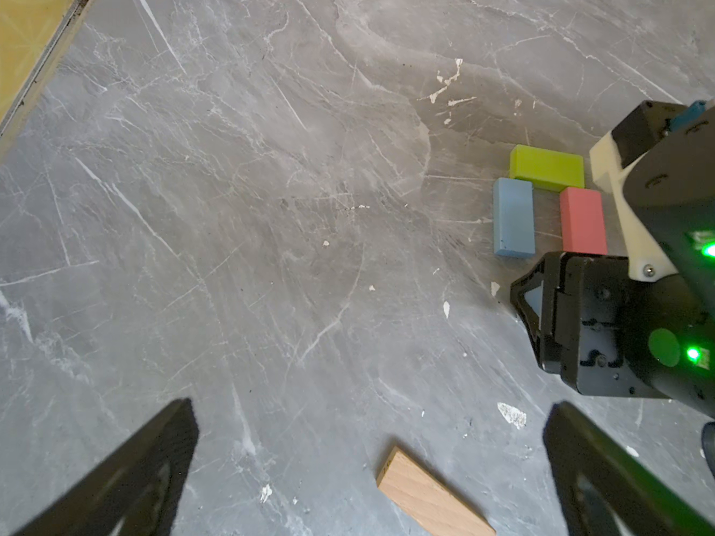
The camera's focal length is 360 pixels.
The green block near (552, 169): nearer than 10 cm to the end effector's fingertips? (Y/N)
N
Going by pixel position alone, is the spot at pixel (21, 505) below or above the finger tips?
below
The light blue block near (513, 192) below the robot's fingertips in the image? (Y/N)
N
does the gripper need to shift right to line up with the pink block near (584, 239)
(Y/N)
Y
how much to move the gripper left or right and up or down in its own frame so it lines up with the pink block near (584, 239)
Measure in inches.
right: 7.1 in and down: 2.3 in
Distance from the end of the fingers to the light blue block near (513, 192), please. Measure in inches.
roughly 9.9 in
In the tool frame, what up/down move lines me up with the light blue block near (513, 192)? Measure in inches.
down: 1.2 in
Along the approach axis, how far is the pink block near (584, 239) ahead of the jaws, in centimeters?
roughly 19.0 cm
